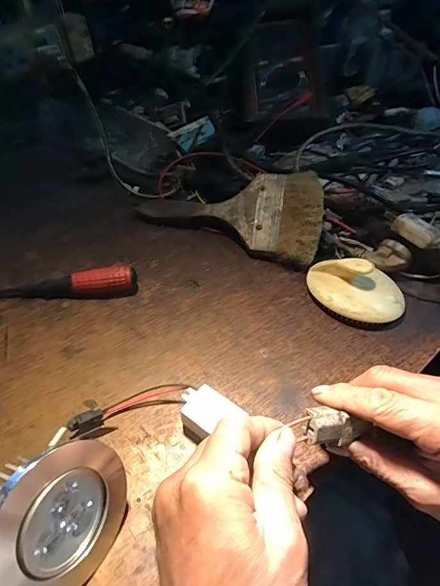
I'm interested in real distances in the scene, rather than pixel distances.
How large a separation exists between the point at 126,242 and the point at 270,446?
28.0 centimetres

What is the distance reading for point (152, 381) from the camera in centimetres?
32.4

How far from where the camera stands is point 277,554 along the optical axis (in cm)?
19.1

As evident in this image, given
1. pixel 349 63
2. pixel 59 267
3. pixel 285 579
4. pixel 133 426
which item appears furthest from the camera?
pixel 349 63

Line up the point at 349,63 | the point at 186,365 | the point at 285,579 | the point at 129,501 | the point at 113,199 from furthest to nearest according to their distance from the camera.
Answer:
the point at 349,63 > the point at 113,199 > the point at 186,365 > the point at 129,501 > the point at 285,579

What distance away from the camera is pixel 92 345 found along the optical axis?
1.126 ft

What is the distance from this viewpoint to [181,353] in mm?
344

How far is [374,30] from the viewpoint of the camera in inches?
25.12

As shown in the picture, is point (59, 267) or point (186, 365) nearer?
point (186, 365)

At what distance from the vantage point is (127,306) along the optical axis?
375mm

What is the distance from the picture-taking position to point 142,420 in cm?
30.1

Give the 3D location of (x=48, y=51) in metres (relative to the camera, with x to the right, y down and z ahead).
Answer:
(-0.203, -0.286, 0.474)

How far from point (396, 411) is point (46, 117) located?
1.778 ft

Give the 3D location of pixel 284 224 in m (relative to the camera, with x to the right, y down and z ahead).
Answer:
(0.067, -0.072, 0.420)

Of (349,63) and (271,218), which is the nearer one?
(271,218)

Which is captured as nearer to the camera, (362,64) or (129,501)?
(129,501)

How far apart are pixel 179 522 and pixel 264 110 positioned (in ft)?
1.655

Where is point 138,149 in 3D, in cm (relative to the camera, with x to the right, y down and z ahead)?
(-11.2, -19.7, 54.9)

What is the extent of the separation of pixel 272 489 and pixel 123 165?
0.444 m

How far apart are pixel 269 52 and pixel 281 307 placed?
1.310 feet

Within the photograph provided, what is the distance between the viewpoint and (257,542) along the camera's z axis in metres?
0.189

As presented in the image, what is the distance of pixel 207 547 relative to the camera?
7.31 inches

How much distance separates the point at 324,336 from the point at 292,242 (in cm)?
10.2
